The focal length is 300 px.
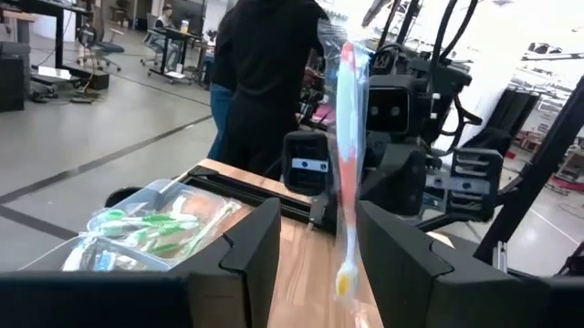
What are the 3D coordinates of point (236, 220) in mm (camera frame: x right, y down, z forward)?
(-124, 119, 644)

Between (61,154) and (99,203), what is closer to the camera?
(99,203)

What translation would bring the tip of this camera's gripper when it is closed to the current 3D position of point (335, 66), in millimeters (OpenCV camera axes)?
(14, -77, 63)

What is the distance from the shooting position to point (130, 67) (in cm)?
545.4

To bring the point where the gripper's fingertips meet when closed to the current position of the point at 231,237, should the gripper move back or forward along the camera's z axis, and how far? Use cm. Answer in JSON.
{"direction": "back", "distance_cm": 3.4}

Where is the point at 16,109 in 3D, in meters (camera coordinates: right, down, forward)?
(-2.700, -0.555, 2.852)

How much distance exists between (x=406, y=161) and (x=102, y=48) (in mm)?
6363

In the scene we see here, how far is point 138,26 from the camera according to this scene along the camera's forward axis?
18.688ft

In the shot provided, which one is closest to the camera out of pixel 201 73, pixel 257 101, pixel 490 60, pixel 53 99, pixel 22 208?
pixel 257 101

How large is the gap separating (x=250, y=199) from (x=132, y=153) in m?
2.446

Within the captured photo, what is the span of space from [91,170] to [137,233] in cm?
230.8

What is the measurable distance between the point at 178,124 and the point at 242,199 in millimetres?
3413

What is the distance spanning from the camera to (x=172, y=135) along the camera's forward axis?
3.398 metres

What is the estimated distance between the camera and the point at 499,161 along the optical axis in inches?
8.69

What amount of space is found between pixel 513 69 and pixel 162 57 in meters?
5.843

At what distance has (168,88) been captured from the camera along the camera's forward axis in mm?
5196

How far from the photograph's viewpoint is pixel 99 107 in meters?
3.574

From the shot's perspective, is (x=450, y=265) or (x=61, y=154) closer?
(x=450, y=265)

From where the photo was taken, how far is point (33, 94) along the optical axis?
10.264ft

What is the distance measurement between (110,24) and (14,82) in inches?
138.24

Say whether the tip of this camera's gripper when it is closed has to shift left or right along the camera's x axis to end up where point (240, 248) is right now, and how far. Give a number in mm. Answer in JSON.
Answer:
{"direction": "left", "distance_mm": 23}

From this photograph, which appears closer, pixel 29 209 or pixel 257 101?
pixel 257 101

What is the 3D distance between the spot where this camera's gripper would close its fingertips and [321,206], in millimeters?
643

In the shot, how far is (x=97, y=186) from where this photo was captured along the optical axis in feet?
6.933

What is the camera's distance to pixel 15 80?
2.761 metres

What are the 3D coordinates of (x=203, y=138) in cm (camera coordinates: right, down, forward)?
(-110.6, -34.8, 359.9)

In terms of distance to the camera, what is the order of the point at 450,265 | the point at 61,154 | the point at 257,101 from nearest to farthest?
the point at 450,265
the point at 257,101
the point at 61,154
